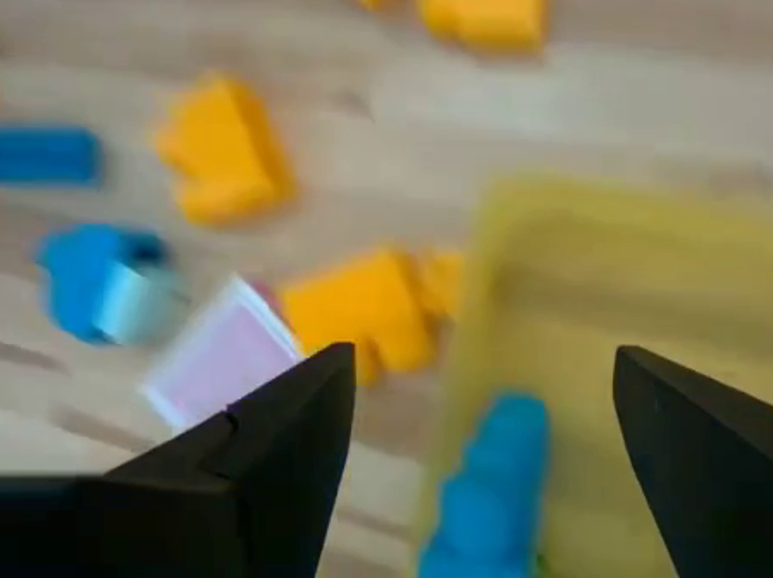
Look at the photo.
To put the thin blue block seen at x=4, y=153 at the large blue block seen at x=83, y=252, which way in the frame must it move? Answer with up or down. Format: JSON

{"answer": "down"}

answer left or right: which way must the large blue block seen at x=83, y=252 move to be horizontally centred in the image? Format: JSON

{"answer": "right"}

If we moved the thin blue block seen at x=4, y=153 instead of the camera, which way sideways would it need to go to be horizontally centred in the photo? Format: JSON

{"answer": "right"}

